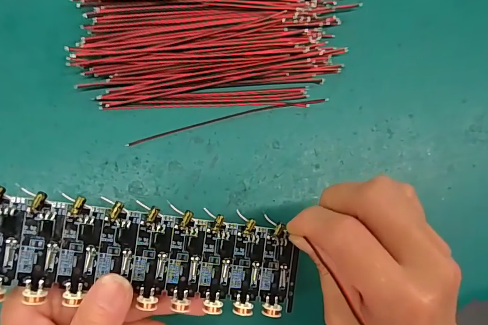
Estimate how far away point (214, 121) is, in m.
0.23
